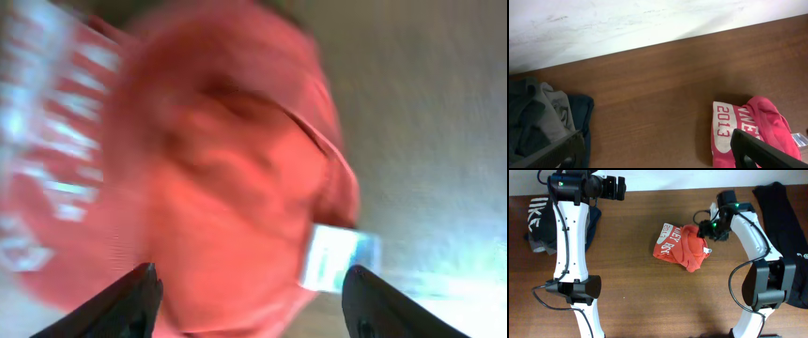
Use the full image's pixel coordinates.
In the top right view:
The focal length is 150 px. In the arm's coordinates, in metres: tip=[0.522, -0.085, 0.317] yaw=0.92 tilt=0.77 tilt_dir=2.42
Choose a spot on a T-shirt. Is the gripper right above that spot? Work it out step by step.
T-shirt: pixel (752, 123)
Going straight down, the gripper lands at: (649, 134)
Error right in the image: about 0.243 m
Error up in the image: about 0.026 m
Image right, in the arm's axes = (cos(yaw), sin(yaw)) = (cos(0.92), sin(0.92)) = (0.606, 0.796)
Image up, in the arm's axes = (-sin(yaw), cos(yaw)) = (-0.796, 0.606)
Move = error right * image right + error up * image up = 0.243 * (0.606, 0.796) + 0.026 * (-0.796, 0.606) = (0.127, 0.209) m
New position = tip + move = (0.522, -0.085) + (0.127, 0.209) = (0.649, 0.124) m
Length of the move = sqrt(0.127^2 + 0.209^2) = 0.245 m
Lined up (within 0.02 m)? 0.245 >= 0.02, so no
